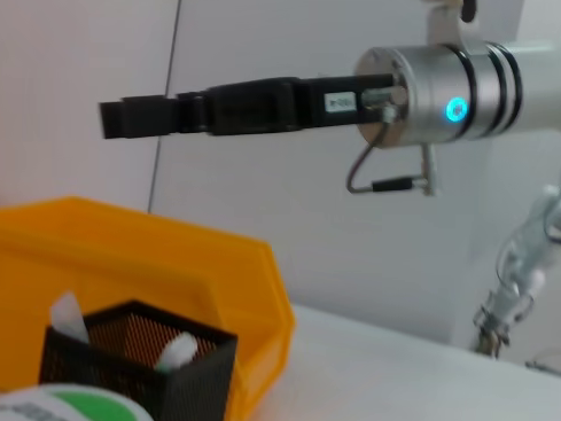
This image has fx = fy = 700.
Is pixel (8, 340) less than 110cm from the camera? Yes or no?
yes

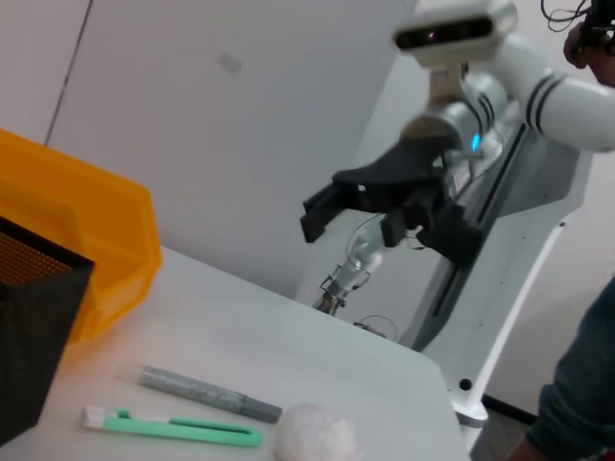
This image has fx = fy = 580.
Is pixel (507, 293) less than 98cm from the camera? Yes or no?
no

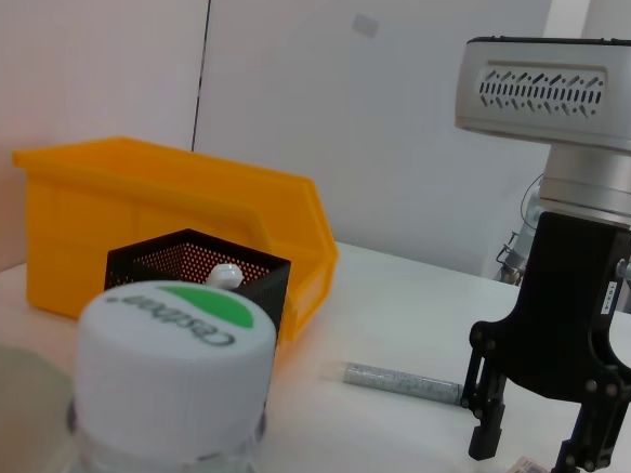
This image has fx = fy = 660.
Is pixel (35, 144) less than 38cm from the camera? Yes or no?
no

